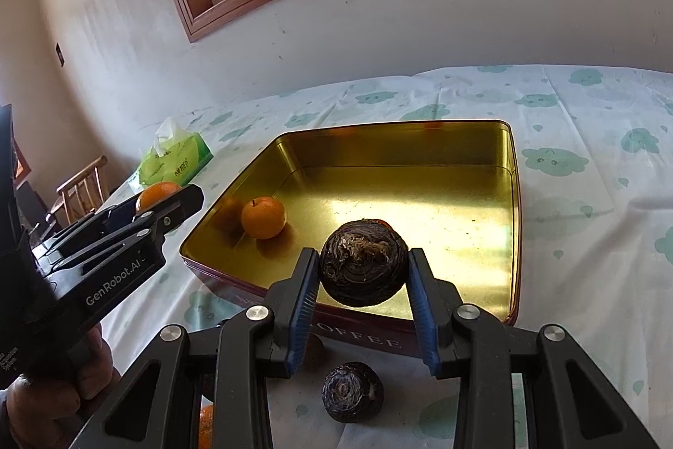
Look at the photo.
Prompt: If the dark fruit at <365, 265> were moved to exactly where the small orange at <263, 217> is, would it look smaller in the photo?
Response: yes

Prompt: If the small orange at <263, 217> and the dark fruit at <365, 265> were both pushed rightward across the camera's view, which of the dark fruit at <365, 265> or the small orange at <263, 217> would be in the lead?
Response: the dark fruit

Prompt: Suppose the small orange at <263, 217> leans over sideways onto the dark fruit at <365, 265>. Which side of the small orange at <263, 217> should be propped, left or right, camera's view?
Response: right

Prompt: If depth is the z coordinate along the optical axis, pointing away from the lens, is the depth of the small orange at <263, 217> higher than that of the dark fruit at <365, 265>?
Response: yes

